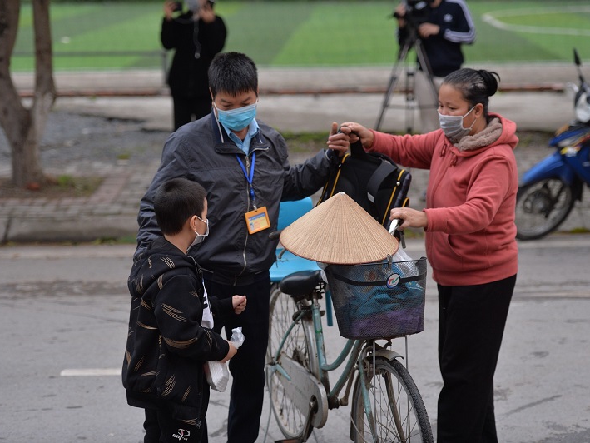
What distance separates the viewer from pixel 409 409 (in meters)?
6.72

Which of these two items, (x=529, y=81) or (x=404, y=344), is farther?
(x=529, y=81)

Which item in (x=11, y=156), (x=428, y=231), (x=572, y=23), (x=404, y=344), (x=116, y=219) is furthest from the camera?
(x=572, y=23)

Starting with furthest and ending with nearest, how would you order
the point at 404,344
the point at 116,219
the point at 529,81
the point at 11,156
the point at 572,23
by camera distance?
the point at 572,23 → the point at 529,81 → the point at 11,156 → the point at 116,219 → the point at 404,344

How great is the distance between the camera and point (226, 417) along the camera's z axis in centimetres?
934

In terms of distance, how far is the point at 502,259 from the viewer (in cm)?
709

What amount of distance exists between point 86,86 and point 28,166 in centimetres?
1434

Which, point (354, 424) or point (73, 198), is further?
point (73, 198)

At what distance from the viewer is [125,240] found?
1595cm

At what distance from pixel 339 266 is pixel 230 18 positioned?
55.8m

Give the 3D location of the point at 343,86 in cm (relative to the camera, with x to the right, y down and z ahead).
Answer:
(90, -253, 3144)

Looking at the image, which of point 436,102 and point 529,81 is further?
point 529,81

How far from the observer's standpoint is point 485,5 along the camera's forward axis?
237 ft

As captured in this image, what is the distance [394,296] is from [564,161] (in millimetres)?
8898

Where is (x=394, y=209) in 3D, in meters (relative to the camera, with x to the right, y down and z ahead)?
(0.38, -0.05, 6.46)

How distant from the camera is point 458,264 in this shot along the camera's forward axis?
708 centimetres

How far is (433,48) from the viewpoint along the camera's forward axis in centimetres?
1787

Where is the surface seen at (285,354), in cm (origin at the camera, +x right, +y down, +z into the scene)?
(-5, 67, 847)

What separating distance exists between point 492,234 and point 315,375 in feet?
4.26

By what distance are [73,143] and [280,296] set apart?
14.1 m

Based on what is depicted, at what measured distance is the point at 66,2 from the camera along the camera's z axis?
71315mm

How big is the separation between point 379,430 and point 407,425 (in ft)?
0.91

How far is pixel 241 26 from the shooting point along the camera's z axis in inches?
2207
